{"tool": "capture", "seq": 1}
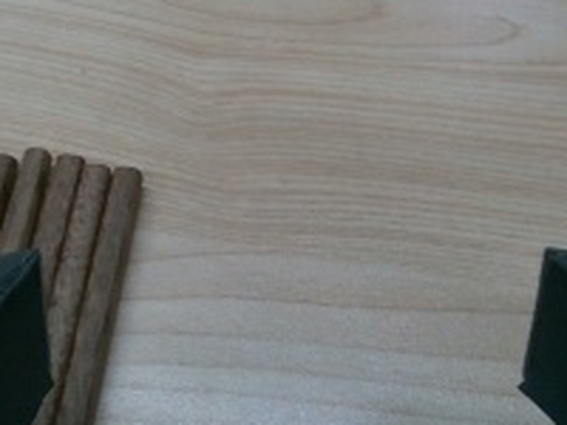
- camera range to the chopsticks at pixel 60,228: 14cm
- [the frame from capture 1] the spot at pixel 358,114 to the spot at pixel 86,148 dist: 7cm
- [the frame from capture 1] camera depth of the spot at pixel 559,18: 20cm
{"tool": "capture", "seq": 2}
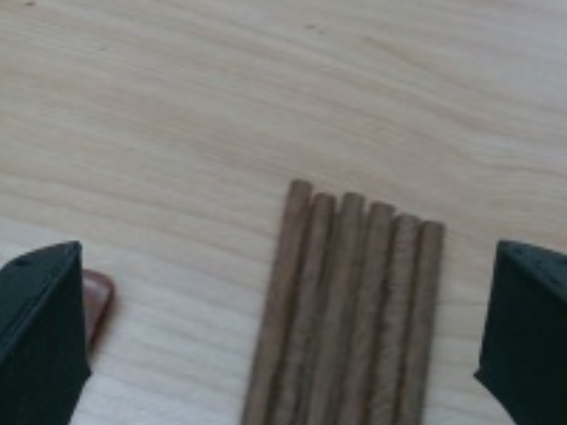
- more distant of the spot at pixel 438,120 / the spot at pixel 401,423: the spot at pixel 438,120
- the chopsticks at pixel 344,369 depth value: 15cm
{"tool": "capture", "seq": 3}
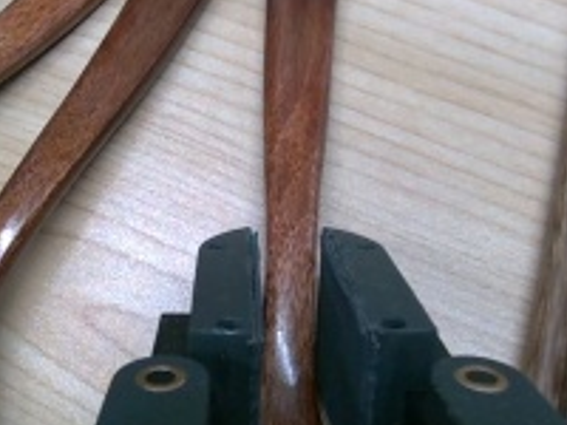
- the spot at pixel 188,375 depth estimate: 7cm
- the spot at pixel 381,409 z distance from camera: 7cm
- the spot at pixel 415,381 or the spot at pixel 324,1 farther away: the spot at pixel 324,1
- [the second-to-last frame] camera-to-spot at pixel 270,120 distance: 21cm
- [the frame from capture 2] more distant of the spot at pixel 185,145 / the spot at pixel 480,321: the spot at pixel 185,145
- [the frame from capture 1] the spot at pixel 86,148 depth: 16cm
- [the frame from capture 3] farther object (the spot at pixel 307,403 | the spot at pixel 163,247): the spot at pixel 163,247
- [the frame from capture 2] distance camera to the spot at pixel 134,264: 17cm
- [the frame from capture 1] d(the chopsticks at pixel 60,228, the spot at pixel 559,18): 17cm
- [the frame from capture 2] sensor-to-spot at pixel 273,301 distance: 16cm
